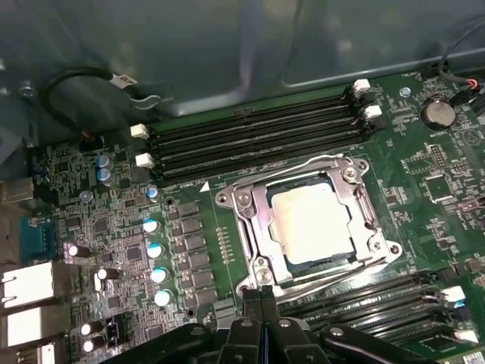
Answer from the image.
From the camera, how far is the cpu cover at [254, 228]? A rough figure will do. 18 cm
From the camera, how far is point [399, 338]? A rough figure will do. 16 cm
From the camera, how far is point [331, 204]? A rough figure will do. 18 cm
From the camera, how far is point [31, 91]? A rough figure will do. 15 cm
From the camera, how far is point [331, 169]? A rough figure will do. 19 cm
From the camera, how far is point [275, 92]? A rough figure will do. 21 cm
